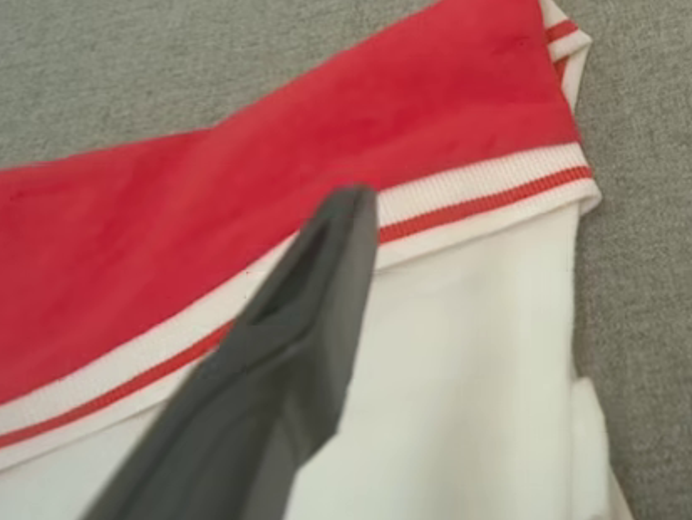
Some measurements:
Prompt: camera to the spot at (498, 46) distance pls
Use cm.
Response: The spot at (498, 46) sits 17.2 cm from the camera.

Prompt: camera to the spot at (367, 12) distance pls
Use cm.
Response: The spot at (367, 12) sits 22.2 cm from the camera.

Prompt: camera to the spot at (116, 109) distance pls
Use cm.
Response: The spot at (116, 109) sits 24.0 cm from the camera.

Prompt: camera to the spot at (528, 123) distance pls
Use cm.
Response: The spot at (528, 123) sits 16.4 cm from the camera.

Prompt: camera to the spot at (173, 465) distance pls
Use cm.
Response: The spot at (173, 465) sits 7.7 cm from the camera.

